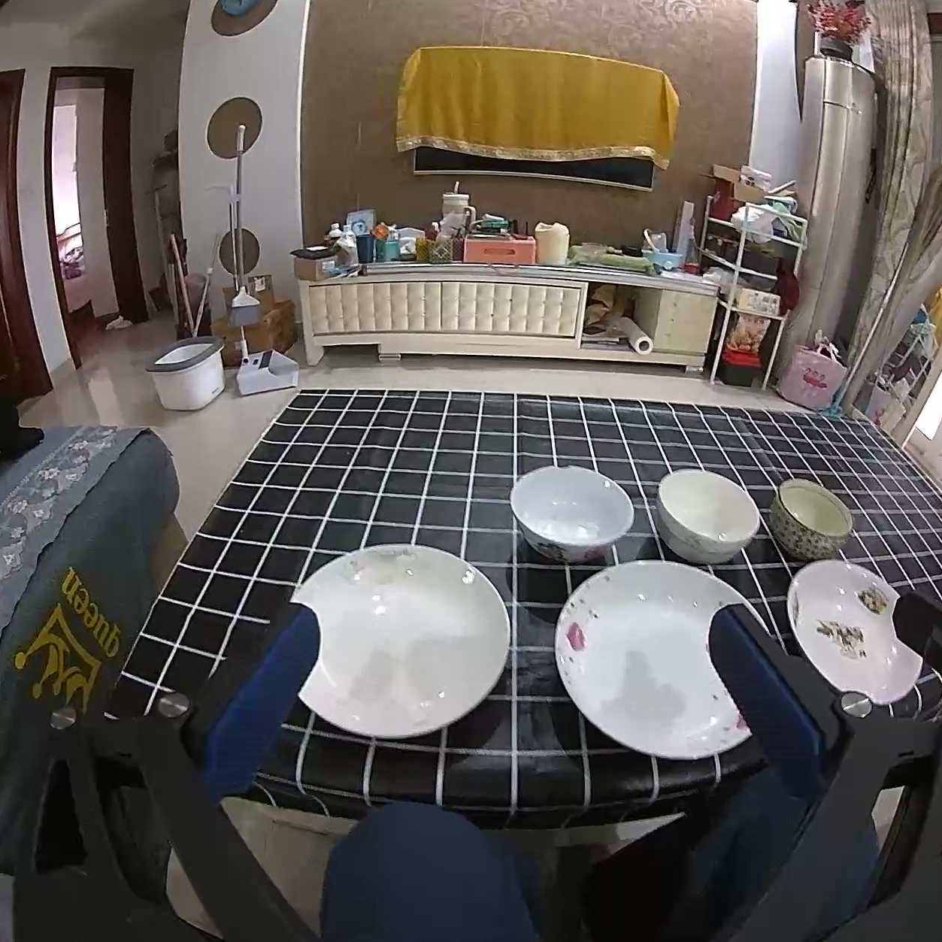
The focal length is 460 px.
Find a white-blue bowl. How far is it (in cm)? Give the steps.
Location: (570, 512)
Opposite edges: (513, 514), (634, 514)
Apparent size = 634 - 513 = 121 px
Actual size ≈ 11.4 cm
Distance from the camera = focal length × actual size / apparent size = 460 × 11.4 / 121 = 43.3 cm
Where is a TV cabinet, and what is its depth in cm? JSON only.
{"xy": [504, 319], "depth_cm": 174.6}
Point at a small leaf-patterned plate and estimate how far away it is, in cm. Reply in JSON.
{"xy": [853, 631], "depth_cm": 34.9}
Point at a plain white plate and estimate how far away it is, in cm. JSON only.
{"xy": [403, 638], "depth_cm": 33.8}
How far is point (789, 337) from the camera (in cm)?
174.8
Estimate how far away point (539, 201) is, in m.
1.759
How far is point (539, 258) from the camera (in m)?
1.636
